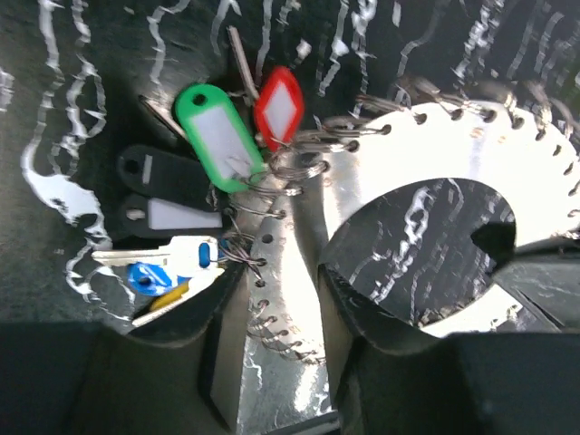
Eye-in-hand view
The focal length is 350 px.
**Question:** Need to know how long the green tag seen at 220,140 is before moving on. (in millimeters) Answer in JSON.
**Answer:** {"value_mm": 44}

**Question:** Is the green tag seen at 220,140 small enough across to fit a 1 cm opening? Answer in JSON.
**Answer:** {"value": false}

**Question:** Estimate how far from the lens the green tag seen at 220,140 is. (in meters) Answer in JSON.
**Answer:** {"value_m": 0.138}

